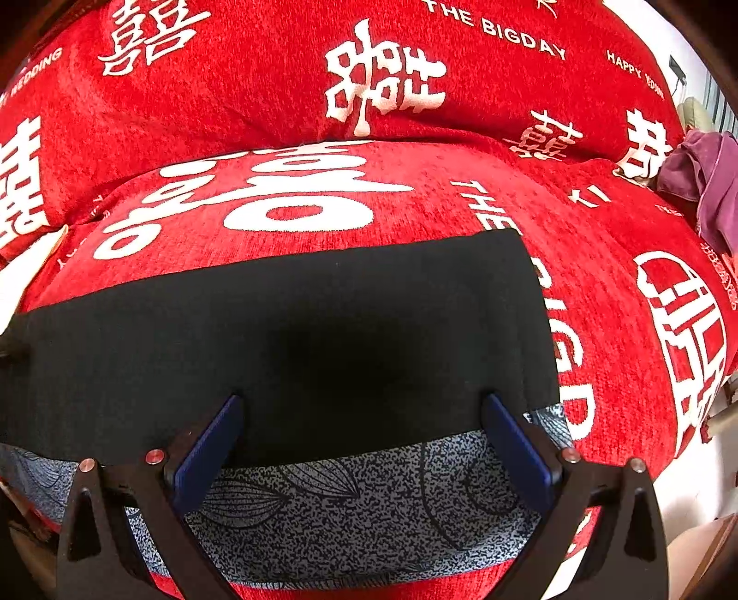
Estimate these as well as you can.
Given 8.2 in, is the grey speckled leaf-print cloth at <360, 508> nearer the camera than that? yes
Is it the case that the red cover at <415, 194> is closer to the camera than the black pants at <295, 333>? no
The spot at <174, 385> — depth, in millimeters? 109 mm
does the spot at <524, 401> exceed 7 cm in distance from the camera yes
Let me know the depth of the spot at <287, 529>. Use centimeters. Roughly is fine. 8 cm
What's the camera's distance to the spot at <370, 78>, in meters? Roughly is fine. 0.29 m
